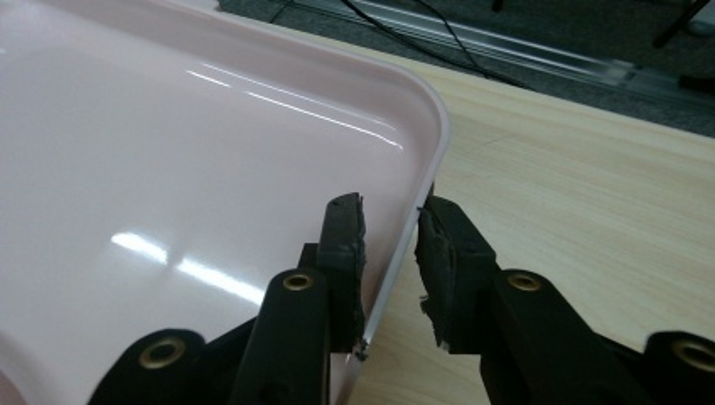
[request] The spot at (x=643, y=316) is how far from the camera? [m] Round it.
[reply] Around 0.18 metres.
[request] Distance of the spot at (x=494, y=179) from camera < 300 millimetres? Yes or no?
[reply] yes
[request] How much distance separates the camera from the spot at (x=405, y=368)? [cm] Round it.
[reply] Maybe 18 centimetres.
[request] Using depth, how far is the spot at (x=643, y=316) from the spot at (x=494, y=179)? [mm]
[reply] ~95 millimetres
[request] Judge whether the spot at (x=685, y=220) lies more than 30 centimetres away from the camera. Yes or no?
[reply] no
